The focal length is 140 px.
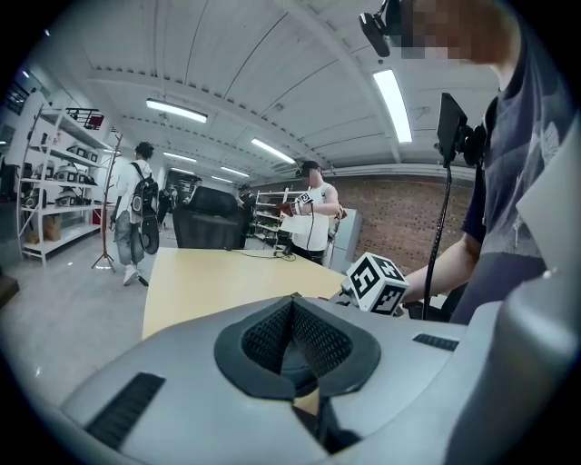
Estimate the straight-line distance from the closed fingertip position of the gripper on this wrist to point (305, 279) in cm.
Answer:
63.9

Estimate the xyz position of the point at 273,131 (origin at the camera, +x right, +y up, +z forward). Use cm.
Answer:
(-36.5, 207.7, 246.8)

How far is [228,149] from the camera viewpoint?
12.056 ft

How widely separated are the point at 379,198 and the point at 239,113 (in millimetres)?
3367

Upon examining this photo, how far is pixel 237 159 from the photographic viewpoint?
442.9 cm

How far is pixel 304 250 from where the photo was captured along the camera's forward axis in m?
1.218

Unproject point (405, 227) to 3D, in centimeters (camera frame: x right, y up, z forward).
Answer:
(234.7, 7.7, 235.3)

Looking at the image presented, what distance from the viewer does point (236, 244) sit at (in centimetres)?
101.9

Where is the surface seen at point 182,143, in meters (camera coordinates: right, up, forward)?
(-3.606, 2.887, 3.359)

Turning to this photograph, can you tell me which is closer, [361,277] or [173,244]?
[361,277]

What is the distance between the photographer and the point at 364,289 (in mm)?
187

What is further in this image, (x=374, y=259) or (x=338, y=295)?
(x=338, y=295)

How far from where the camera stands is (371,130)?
6.297ft

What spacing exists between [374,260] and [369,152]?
345.7 cm

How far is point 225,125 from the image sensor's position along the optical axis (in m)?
2.565

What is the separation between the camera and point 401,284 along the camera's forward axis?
16.0cm

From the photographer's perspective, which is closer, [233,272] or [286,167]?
[233,272]

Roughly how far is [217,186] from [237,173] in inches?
40.19

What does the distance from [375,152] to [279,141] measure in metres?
2.196

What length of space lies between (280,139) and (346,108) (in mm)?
1512

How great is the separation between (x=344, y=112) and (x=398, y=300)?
8.678 feet

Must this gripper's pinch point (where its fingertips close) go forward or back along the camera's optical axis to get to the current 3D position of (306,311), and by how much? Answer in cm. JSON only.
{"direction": "back", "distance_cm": 2.1}

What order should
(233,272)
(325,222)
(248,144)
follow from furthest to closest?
1. (248,144)
2. (325,222)
3. (233,272)

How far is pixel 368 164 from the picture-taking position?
125.28 inches

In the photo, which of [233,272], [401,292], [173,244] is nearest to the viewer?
[401,292]

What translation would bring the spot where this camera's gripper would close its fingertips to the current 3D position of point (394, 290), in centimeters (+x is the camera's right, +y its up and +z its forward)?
(14.0, -3.1, 5.1)

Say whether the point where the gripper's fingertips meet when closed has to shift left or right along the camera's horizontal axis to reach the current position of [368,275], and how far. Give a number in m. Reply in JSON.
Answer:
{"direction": "right", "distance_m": 0.111}
